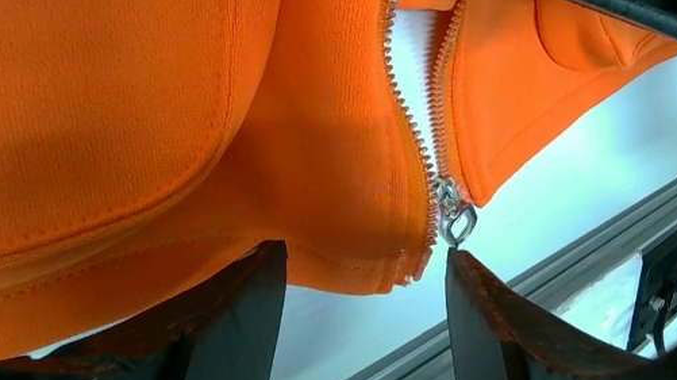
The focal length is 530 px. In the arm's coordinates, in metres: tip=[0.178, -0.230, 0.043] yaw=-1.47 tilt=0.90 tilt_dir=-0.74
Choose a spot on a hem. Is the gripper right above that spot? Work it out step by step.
Hem: pixel (342, 271)
Spot straight below the gripper: (362, 257)
Offset right in the image: about -0.003 m
Offset up in the image: about -0.005 m
Image right, in the arm's axes = (cos(yaw), sin(yaw)) = (cos(-1.47), sin(-1.47)) = (0.101, -0.995)
Image up, in the arm's axes = (-sin(yaw), cos(yaw)) = (0.995, 0.101)
Move = offset right * image right + offset up * image up = -0.003 * (0.101, -0.995) + (-0.005) * (0.995, 0.101) = (-0.005, 0.002) m
Target = tip + move = (0.178, -0.230) + (-0.005, 0.002) = (0.173, -0.228) m
Distance to move = sqrt((-0.005)^2 + 0.002^2) = 0.005 m
Lined up (within 0.02 m)? 0.005 < 0.02, so yes
